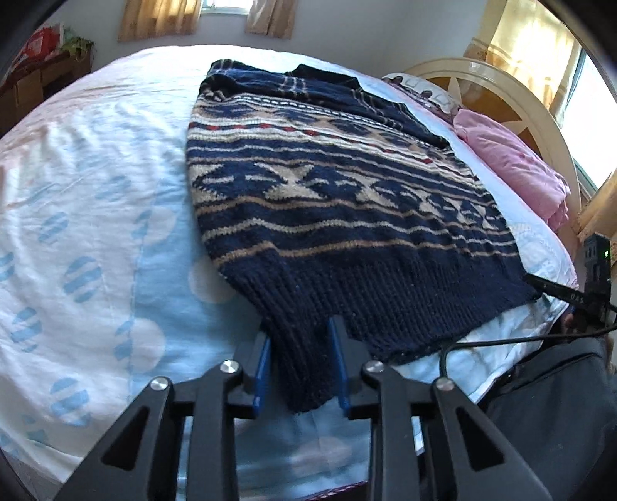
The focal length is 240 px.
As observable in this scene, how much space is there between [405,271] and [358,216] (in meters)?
0.055

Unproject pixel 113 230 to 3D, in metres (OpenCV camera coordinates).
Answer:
(-0.125, -0.023, 0.121)

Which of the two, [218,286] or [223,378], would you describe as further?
[218,286]

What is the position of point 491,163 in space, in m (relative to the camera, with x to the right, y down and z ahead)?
(0.671, -0.355, 0.571)

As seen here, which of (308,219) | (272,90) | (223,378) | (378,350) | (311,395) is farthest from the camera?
(272,90)

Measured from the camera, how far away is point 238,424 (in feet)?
0.296

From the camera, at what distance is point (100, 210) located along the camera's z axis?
0.407ft

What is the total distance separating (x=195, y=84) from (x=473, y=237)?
0.481 metres

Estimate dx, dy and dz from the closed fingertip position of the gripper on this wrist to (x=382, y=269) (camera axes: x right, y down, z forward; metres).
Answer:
(0.057, -0.031, 0.027)

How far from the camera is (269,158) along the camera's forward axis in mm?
183

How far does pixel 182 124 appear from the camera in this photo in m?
0.196

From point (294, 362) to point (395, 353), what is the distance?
64 millimetres

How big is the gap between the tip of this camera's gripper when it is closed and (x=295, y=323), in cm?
1.9

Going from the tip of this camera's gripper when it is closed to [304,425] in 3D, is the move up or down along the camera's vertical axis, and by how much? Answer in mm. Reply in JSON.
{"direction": "down", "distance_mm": 45}

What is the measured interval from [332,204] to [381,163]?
0.110 metres

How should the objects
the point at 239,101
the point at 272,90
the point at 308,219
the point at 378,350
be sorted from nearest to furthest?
the point at 378,350, the point at 308,219, the point at 239,101, the point at 272,90

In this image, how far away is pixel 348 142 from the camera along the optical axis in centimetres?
23.7

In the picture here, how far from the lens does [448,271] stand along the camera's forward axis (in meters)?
0.179

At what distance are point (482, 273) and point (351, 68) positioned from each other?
2497 millimetres

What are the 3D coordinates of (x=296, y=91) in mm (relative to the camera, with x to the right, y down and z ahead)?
(-6, -268, 296)

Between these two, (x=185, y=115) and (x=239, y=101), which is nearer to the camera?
(x=185, y=115)

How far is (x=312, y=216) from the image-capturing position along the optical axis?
162 mm

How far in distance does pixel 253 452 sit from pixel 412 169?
12.12 inches

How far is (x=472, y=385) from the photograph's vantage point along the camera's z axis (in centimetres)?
13.0

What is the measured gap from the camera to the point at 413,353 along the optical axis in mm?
131

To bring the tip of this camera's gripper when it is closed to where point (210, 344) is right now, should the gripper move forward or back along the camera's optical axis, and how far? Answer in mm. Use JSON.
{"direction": "back", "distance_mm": 23}

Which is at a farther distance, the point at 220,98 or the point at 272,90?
the point at 272,90
